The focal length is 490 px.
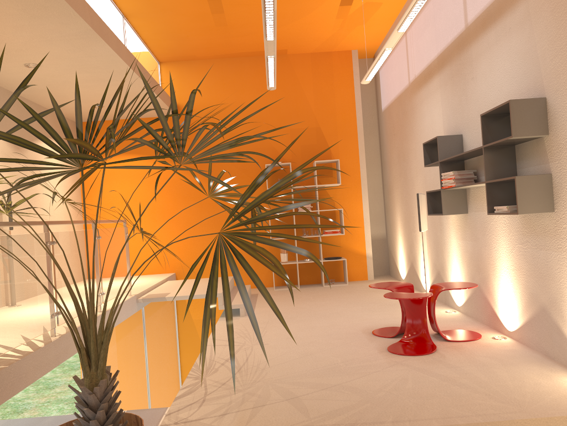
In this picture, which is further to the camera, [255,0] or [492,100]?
[255,0]

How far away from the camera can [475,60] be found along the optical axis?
4.46 meters

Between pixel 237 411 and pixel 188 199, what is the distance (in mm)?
5535

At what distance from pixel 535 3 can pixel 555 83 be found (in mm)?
622

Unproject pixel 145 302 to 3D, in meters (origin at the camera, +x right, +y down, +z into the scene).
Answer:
(-1.64, 1.06, 5.84)

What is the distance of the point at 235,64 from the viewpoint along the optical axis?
8189mm

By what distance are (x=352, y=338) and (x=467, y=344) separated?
39.2 inches

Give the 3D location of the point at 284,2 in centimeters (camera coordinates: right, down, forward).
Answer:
(2, -266, 621)

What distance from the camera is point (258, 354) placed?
165 inches

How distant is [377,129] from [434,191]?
3.86 meters

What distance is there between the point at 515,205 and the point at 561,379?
1200 millimetres

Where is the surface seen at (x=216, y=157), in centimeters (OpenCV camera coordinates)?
(-35, -30, 261)

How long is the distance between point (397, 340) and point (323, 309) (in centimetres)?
173

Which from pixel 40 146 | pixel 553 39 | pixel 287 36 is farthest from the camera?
pixel 287 36

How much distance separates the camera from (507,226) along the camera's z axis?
160 inches

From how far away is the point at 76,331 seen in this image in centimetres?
278

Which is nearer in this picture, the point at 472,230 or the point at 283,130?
the point at 472,230

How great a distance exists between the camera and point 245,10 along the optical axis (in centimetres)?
636

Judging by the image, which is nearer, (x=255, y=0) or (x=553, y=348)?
(x=553, y=348)

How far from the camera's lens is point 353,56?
324 inches

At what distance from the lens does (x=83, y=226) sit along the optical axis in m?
8.12

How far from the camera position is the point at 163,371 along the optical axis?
7036 mm

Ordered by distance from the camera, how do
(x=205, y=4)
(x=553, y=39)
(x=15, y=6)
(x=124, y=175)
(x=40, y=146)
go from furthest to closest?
(x=124, y=175) → (x=205, y=4) → (x=15, y=6) → (x=553, y=39) → (x=40, y=146)
